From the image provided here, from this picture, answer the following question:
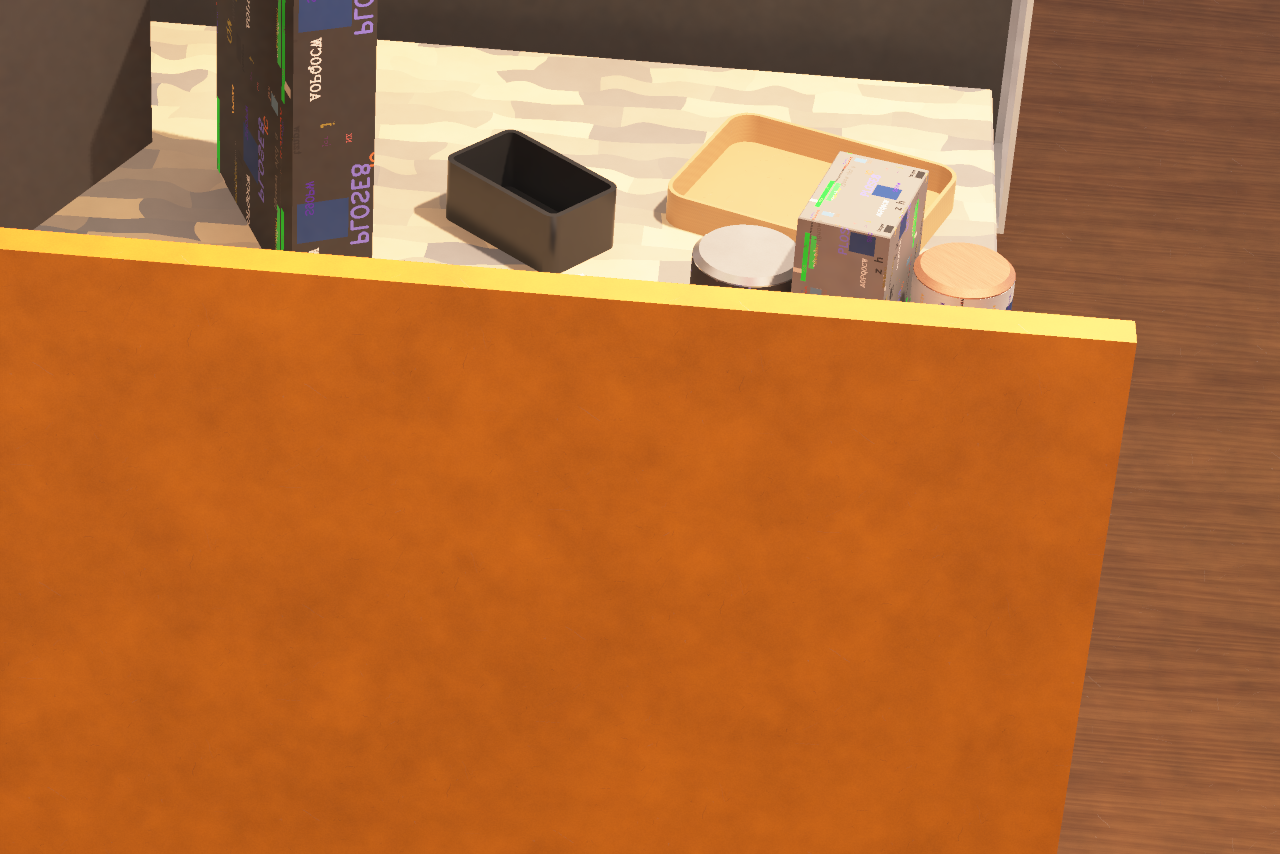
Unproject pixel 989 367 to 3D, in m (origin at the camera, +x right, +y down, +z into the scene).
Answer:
(0.171, -0.029, 1.838)

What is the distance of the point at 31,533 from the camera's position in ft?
6.334

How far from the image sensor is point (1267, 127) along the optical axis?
4.743m

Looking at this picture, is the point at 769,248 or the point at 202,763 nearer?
the point at 202,763

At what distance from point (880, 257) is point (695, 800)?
1.634ft

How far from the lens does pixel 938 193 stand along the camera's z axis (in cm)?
273.8

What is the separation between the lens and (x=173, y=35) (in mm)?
2875

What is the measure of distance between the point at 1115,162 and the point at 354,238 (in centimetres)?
223.8

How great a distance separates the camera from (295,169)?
2.511 m

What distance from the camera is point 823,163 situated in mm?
2764

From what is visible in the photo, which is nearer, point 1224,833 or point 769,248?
point 769,248

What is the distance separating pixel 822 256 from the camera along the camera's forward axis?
7.839ft

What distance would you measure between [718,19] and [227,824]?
1064mm

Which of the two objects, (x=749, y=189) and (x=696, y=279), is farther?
(x=749, y=189)

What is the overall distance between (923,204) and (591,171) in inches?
11.71

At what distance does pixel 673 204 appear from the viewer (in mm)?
2675

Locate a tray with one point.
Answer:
(530, 201)

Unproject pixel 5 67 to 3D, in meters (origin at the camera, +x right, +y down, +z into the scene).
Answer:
(-0.402, -0.228, 2.384)
